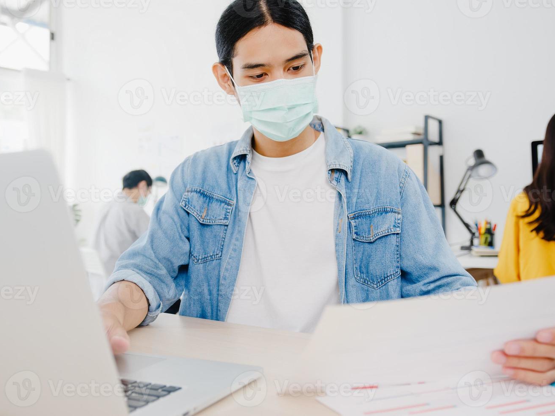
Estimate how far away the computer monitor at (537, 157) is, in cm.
285.5
